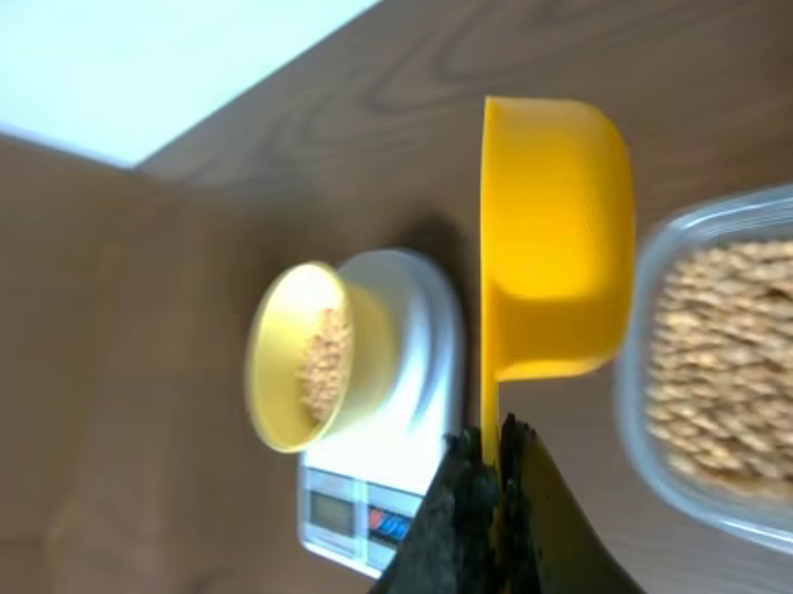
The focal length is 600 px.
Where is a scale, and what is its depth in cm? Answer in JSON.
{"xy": [368, 466], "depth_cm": 40.7}
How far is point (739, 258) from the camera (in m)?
0.23
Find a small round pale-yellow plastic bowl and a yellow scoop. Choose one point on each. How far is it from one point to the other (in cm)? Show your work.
Small round pale-yellow plastic bowl: pixel (307, 291), depth ~ 41.1 cm
Yellow scoop: pixel (554, 165), depth ~ 10.1 cm
Gap across the image ~ 13.5 cm
Depth gap = 41.1 - 10.1 = 31.0 cm
Distance = sqrt(gap across the image**2 + depth gap**2) = sqrt(13.5**2 + 31.0**2) = 33.8 cm
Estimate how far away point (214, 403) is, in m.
0.64
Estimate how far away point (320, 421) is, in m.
0.40
